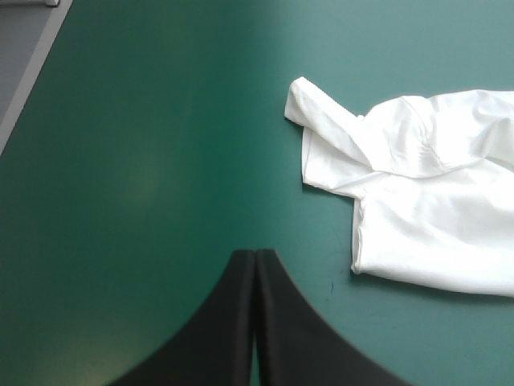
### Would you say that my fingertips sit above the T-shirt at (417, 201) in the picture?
no

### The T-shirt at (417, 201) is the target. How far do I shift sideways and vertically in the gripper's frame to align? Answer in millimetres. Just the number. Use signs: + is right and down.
(153, 85)

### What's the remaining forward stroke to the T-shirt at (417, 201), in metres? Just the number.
0.237

